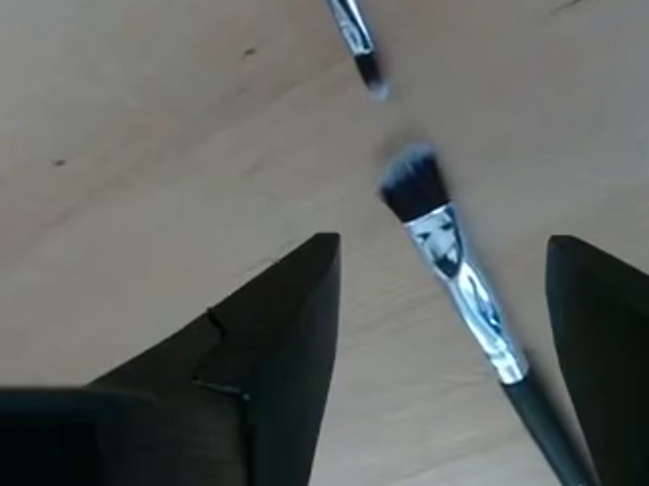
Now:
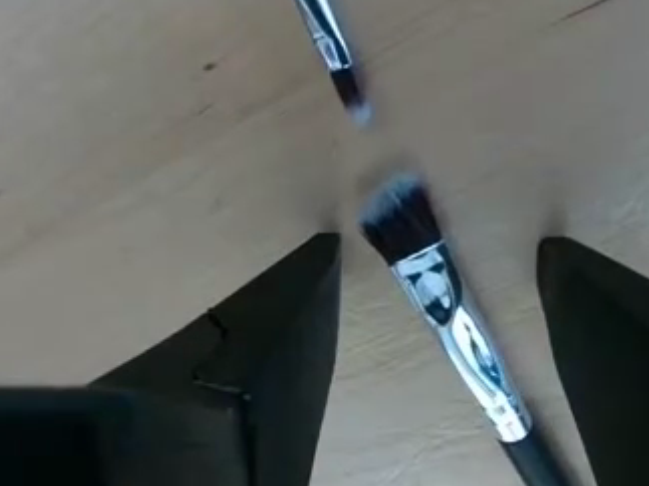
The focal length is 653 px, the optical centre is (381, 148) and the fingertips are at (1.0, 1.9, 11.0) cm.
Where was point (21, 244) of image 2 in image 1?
[83, 205]
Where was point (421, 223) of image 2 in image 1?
[430, 189]
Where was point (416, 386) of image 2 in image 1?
[427, 334]
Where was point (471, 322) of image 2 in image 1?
[474, 275]
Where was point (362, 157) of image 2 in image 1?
[381, 129]
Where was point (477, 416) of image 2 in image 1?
[482, 363]
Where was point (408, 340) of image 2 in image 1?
[421, 292]
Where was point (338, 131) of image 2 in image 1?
[361, 106]
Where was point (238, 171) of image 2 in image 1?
[276, 140]
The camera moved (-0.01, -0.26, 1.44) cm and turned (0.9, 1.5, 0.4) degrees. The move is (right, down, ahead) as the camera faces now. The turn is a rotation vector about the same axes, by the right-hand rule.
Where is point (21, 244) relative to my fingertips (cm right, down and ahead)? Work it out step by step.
Match in image 1: (83, 205)
Lens distortion: small
Without the rotation = (83, 205) rotated by (-0.9, -1.5, -0.4) degrees = (62, 218)
Disparity in x = 62 − 21 = 41 px
Pixels from centre = 62 − 381 = -319 px
Depth = (focal length × move right − pixels from centre × move ahead) / disparity = (653 × (-0.01) − (-319) × 1.44) / 41 = (-6.53 − (-459.36)) / 41 = 452.83 / 41 = 11.0 cm
Right of the camera = (x − centre x) × depth / focal length = (21 − 381) × 11.0 / 653 = -6.1 cm
Down from the camera = (y − centre y) × depth / focal length = (244 − 148) × 11.0 / 653 = 1.6 cm
Offset = (right, down, depth) − fingertips = (-6.1, 1.6, 11.0) − (1.0, 1.9, 11.0) = (-7.1, -0.3, 0.0) cm
Would closing now pinch that exact spot? no
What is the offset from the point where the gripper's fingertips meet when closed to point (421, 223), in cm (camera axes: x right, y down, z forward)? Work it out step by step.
Match in image 1: (430, 189)
Lens distortion: small
Without the rotation = (430, 189) rotated by (-0.9, -1.5, -0.4) degrees = (413, 199)
Disparity in y = 199 − 223 = -24 px
Pixels from centre = 199 − 148 = 51 px
Depth = (focal length × move down − pixels from centre × move ahead) / disparity = (653 × (-0.26) − 51 × 1.44) / (-24) = (-169.78 − 73.44) / (-24) = -243.22 / (-24) = 10.1 cm
Right of the camera = (x − centre x) × depth / focal length = (421 − 381) × 10.1 / 653 = 0.6 cm
Down from the camera = (y − centre y) × depth / focal length = (223 − 148) × 10.1 / 653 = 1.2 cm
Offset = (right, down, depth) − fingertips = (0.6, 1.2, 10.1) − (1.0, 1.9, 11.0) = (-0.4, -0.7, -0.9) cm
Would closing now pinch that exact spot? yes
